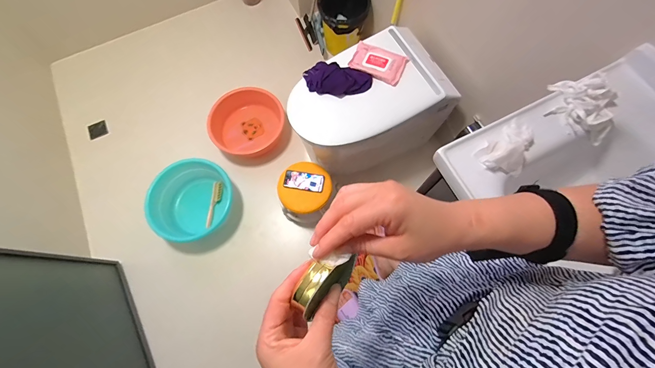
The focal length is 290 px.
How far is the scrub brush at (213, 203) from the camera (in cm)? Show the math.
Edge pixels: (218, 181), (209, 228)
Physical span across the line of sight ≈ 23.6 cm
Apparent span = √((218 - 209)² + (228 - 181)²) = 48 px
Distance from the camera = focal length · physical span / apparent span = 290 · 23.6 / 48 = 142.6 cm
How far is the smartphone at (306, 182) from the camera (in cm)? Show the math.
Edge pixels: (284, 178), (323, 184)
Physical span across the line of sight ≈ 17.1 cm
Apparent span = √((323 - 284)² + (184 - 178)²) = 39 px
Distance from the camera = focal length · physical span / apparent span = 290 · 17.1 / 39 = 127.2 cm
